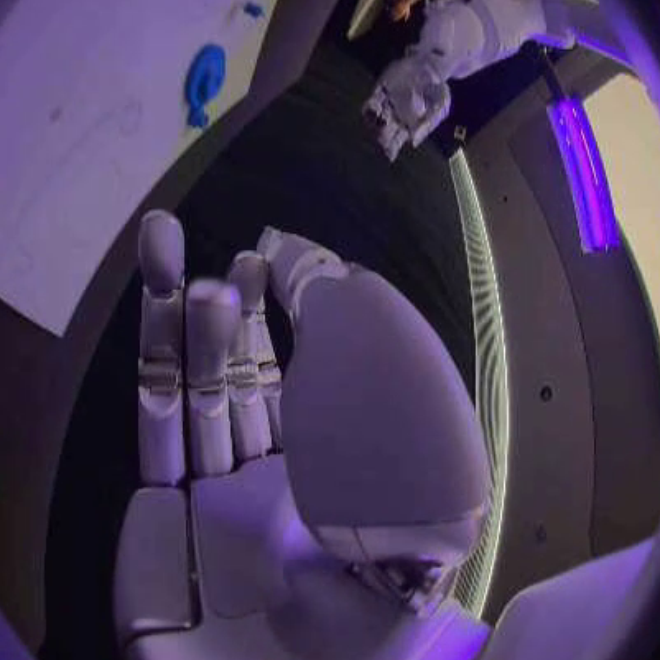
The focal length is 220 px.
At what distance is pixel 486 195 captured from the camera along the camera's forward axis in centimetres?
188.5

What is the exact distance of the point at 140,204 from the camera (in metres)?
0.174

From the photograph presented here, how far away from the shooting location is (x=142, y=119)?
0.357 ft

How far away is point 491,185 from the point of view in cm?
183.6

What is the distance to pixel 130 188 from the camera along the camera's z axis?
142 mm

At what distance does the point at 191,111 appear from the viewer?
16.8cm
